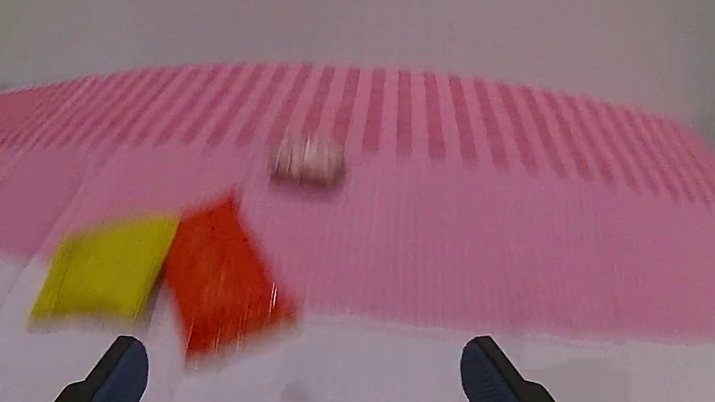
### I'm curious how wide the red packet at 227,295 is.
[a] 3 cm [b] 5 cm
[b]

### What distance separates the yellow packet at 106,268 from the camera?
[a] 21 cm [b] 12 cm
[a]

